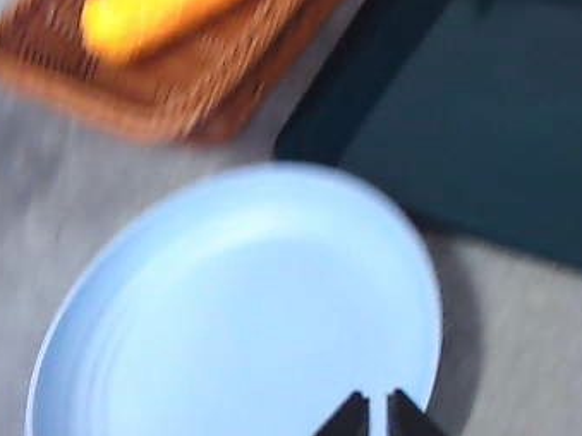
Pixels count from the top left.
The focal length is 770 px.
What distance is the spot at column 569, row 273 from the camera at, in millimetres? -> ~320 mm.
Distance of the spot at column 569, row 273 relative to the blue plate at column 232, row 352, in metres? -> ~0.161 m.
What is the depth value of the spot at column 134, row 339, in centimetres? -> ~40.1 cm.
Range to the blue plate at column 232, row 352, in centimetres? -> ~37.3 cm.
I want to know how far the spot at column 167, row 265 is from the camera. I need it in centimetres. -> ~40.9 cm.
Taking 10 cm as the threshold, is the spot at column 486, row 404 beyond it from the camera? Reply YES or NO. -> YES.
